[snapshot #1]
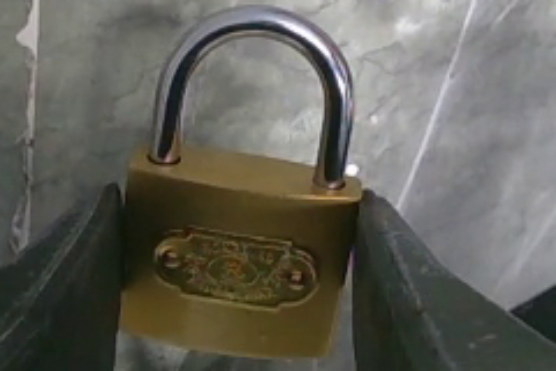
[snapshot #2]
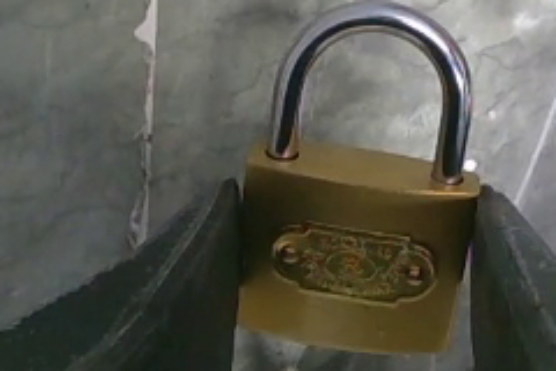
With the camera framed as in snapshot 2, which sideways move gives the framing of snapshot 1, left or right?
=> right
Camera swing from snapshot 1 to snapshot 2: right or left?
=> left
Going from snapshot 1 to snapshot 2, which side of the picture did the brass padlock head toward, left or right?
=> right
